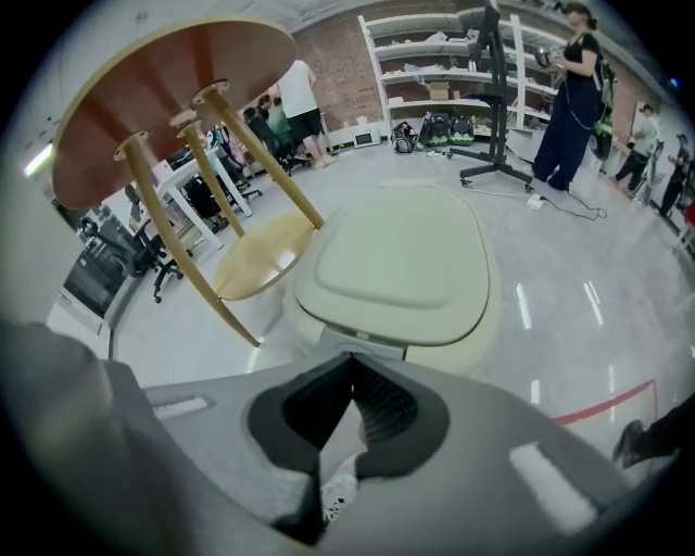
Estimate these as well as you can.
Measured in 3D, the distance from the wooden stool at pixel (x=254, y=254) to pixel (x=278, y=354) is 0.369m.
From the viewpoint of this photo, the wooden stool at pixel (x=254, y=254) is 0.467m away.
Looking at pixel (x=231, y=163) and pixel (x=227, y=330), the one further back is pixel (x=231, y=163).
